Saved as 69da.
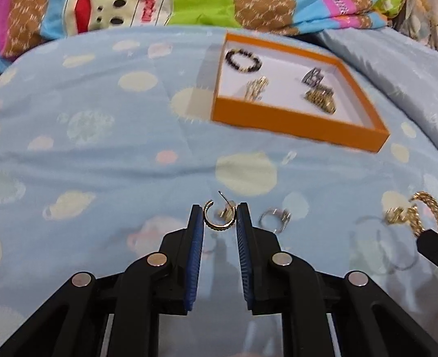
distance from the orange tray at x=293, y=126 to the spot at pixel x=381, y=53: 446mm.
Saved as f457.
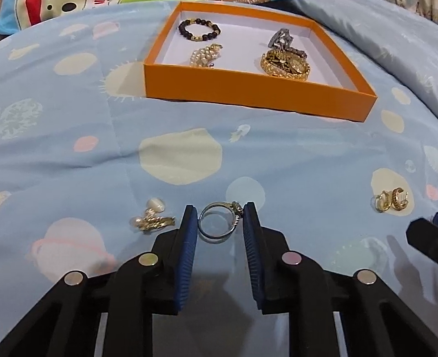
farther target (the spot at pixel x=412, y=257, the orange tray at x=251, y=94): The orange tray at x=251, y=94.
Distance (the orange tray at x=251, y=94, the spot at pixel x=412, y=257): 180mm.
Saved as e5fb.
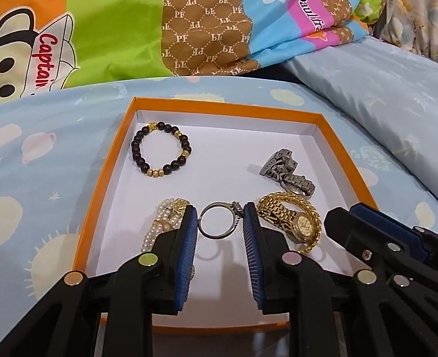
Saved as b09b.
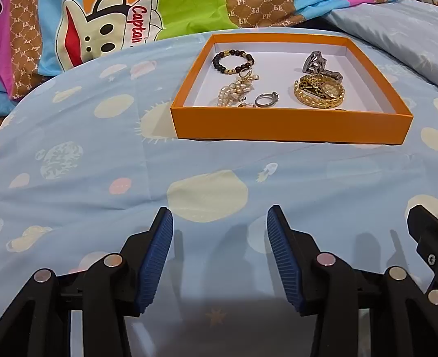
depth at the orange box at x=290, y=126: 188mm.
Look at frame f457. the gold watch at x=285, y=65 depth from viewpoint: 241mm.
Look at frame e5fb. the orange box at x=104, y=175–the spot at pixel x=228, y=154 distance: 118mm.
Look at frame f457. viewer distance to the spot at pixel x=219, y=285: 119mm.
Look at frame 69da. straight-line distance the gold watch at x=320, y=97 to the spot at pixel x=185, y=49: 215mm.
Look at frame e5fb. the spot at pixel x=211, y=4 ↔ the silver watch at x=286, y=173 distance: 305mm.
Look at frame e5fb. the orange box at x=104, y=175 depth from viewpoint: 166mm.
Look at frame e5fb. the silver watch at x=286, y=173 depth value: 212mm.
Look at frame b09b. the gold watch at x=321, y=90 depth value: 233mm.
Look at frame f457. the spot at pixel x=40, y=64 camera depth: 211mm.
